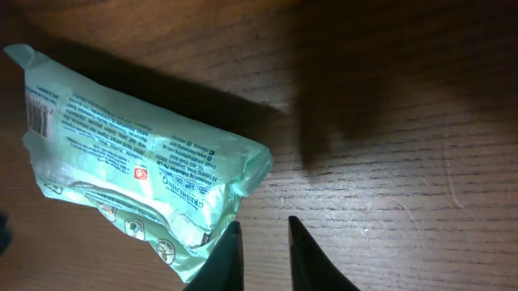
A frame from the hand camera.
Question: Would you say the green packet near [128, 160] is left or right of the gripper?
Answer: Left!

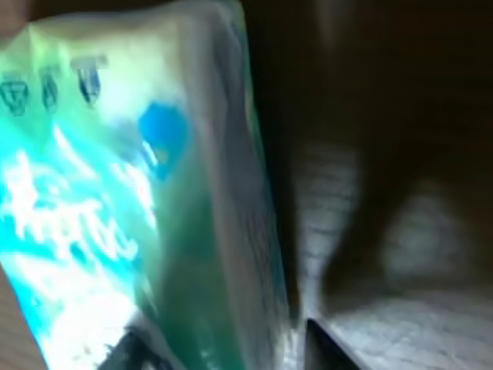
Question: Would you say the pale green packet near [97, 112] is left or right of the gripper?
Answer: Left!

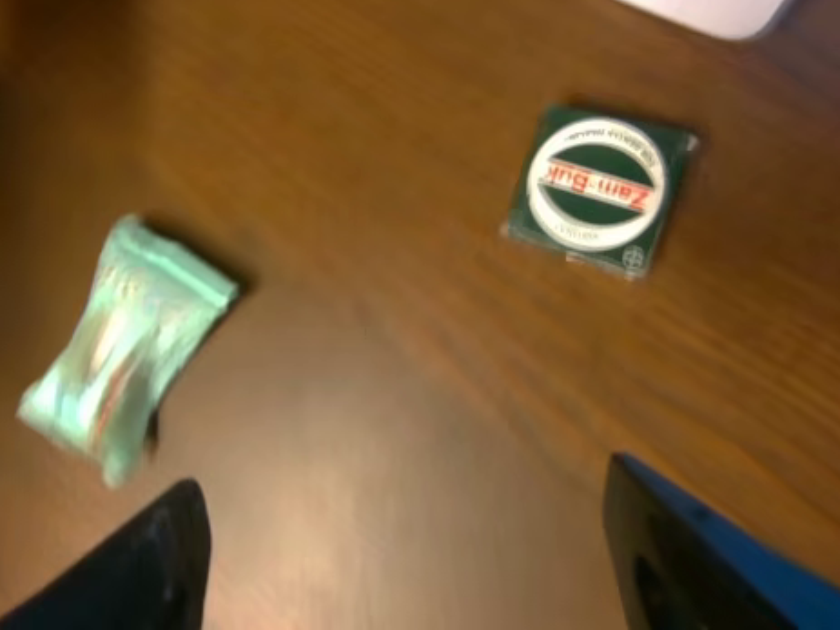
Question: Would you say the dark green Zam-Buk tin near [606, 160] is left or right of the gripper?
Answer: Right!

